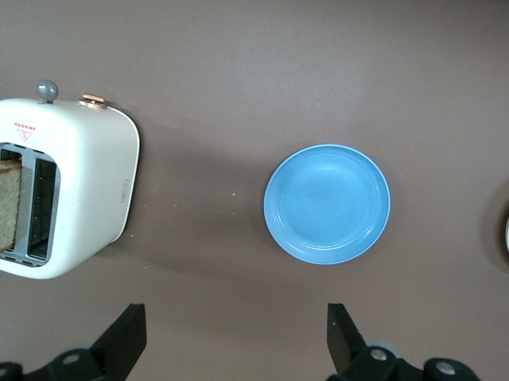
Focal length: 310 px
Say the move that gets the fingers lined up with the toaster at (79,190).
Go 8.0 inches left and 1.9 inches up.
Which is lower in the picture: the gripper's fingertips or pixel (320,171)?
The gripper's fingertips are lower in the picture.
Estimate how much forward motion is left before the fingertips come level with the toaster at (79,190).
That'd be 8.1 inches.
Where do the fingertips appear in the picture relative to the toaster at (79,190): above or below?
The fingertips appear below the toaster at (79,190) in the picture.
